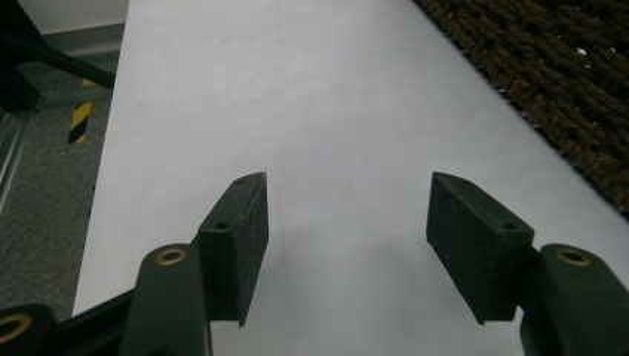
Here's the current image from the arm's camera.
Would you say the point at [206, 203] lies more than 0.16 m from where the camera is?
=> no
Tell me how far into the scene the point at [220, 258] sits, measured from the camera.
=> The point at [220, 258] lies at roughly 6.8 cm from the camera.
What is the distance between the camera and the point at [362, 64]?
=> From the viewpoint of this photo, the point at [362, 64] is 18.0 cm away.
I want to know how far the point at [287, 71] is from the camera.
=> The point at [287, 71] has a depth from the camera of 17.8 cm.
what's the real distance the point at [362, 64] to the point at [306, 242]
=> The Euclidean distance from the point at [362, 64] to the point at [306, 242] measures 11.0 cm.
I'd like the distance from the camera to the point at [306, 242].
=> Seen from the camera, the point at [306, 242] lies at a depth of 12.1 cm.
